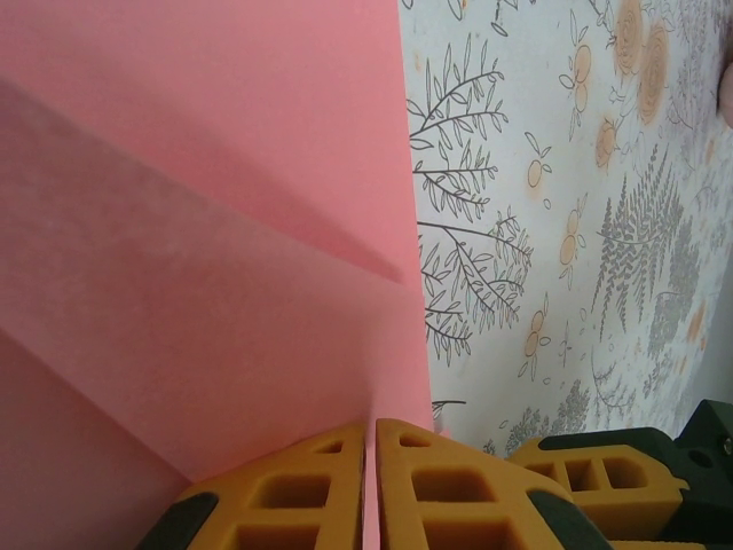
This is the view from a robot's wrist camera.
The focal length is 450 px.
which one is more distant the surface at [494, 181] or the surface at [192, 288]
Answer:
surface at [494, 181]
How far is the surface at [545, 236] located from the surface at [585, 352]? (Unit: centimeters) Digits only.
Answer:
8
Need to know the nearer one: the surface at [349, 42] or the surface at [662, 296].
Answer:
surface at [349, 42]
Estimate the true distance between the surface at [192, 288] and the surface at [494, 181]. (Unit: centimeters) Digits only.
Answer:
8
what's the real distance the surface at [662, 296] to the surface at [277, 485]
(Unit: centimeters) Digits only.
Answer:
31
